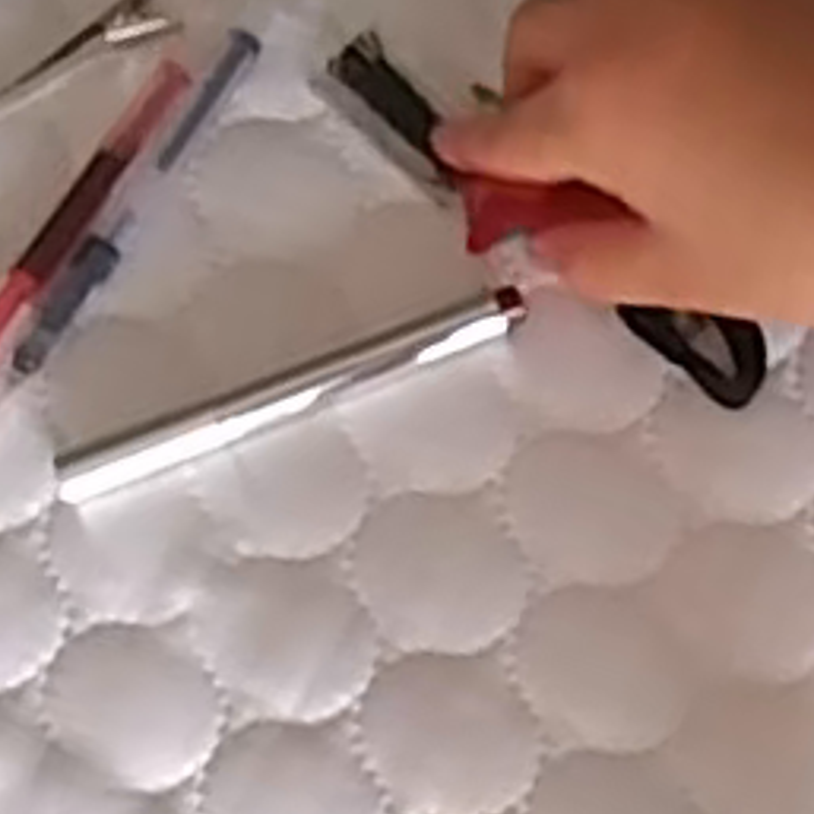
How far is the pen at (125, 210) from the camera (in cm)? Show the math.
Edge pixels: (256, 36), (10, 376)
True span across the view ≈ 10.5 cm
Span in the image = √((256 - 10)² + (376 - 36)²) = 420 px
Focal length ≈ 1840 px
Distance = focal length × true span / span in the image = 1840 × 10.5 / 420 = 46.0 cm
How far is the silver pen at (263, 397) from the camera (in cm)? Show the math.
Edge pixels: (55, 487), (527, 305)
True span across the view ≈ 12.1 cm
Span in the image = √((527 - 55)² + (487 - 305)²) = 506 px
Distance = focal length × true span / span in the image = 1840 × 12.1 / 506 = 44.0 cm
